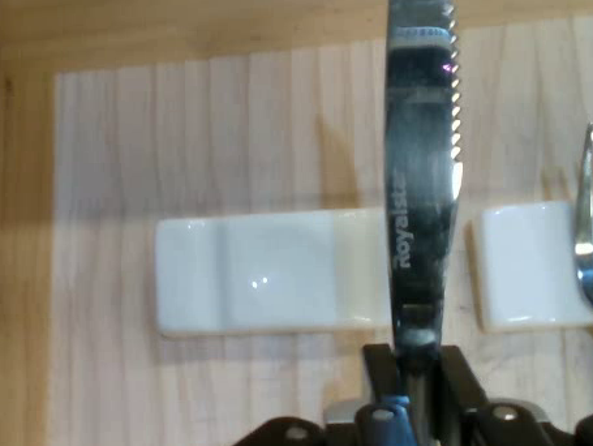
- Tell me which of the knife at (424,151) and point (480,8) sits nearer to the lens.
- The knife at (424,151).
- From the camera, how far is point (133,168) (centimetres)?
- 33 centimeters.
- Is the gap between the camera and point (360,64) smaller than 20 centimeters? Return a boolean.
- False
